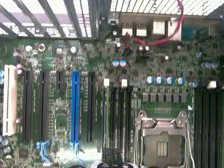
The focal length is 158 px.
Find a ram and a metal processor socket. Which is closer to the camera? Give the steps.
Ram: pixel (105, 117), depth: about 18.2 cm
Metal processor socket: pixel (162, 144), depth: about 20.9 cm
Comparison: 18.2 < 20.9
Closer to the camera: ram
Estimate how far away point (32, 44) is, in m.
0.207
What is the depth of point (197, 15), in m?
0.179
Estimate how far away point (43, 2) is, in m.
0.126
